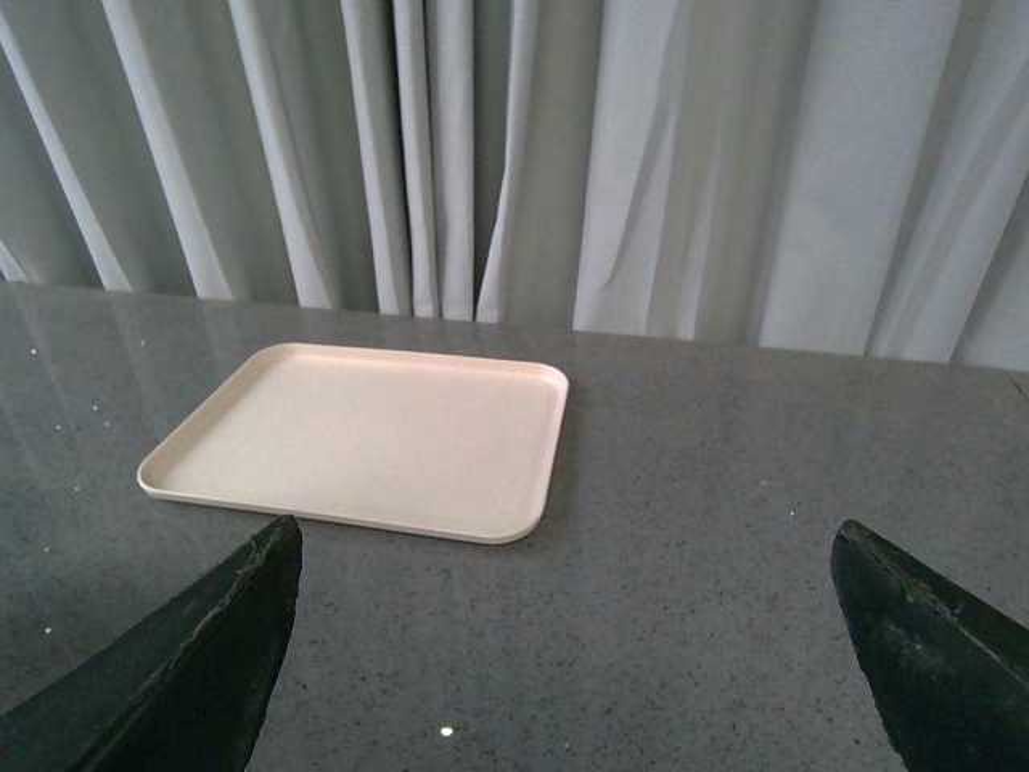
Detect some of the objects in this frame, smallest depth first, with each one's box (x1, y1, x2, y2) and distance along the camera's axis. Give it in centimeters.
beige plastic tray: [137, 344, 568, 544]; 51.9 cm
white curtain: [0, 0, 1029, 370]; 53.6 cm

